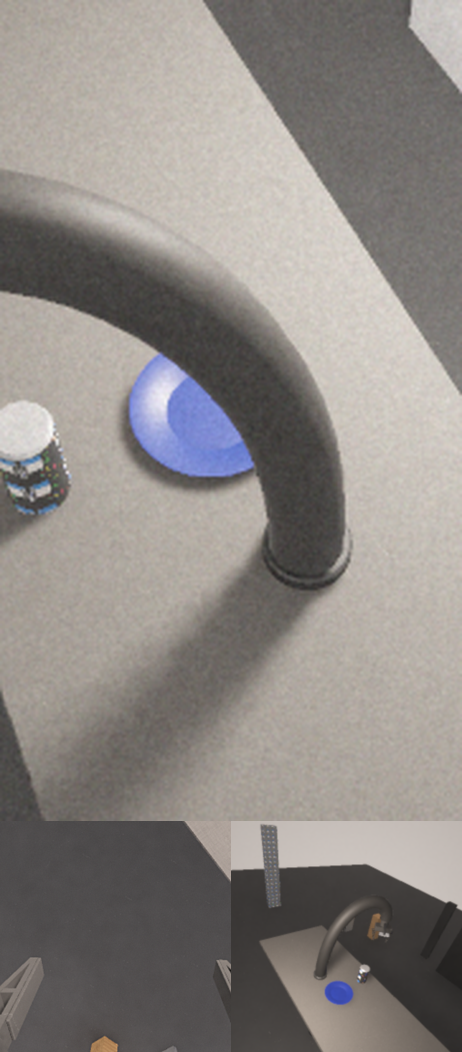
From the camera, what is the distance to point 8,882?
1.20 meters

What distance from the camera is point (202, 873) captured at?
3.563 ft

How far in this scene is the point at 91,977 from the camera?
147.5 cm

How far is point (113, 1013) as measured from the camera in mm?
1620

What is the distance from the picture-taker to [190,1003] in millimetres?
1525

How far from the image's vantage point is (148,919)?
1238 mm

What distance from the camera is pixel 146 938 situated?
4.266 feet

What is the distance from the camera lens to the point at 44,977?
1.50 metres

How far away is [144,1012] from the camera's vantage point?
1.60 meters
